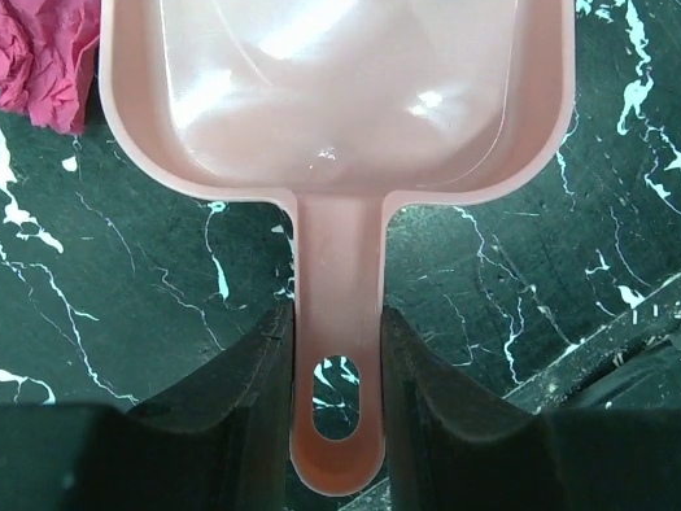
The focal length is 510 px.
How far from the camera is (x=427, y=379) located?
0.295 feet

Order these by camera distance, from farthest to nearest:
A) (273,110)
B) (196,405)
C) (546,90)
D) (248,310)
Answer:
(248,310) > (273,110) > (546,90) > (196,405)

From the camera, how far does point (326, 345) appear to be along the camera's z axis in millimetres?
146

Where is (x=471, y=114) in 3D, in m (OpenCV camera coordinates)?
(0.046, -0.050, 0.178)

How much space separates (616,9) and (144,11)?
169 millimetres

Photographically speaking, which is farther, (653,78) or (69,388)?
(69,388)

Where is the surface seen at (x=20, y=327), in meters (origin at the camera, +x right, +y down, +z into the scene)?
(-0.135, 0.030, 0.214)

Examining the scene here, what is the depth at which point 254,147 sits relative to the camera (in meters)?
0.179

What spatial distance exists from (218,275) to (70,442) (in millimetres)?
180

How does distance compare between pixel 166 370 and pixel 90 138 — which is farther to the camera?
pixel 166 370

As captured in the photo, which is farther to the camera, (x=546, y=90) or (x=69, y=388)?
(x=69, y=388)

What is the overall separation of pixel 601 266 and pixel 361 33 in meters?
0.138

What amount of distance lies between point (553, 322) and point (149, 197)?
17.8 cm

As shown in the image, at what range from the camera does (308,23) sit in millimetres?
176

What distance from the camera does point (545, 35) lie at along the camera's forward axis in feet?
0.526

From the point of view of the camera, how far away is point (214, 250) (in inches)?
8.15

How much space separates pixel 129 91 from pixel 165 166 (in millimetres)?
26

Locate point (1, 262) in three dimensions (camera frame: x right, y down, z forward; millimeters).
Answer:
(-137, 3, 205)

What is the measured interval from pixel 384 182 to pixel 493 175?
0.123 feet

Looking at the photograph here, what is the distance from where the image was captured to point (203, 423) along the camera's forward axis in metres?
0.065

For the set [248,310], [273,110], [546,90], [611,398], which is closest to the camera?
[546,90]

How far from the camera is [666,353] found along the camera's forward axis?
23.2 cm

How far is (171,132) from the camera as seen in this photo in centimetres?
17.3
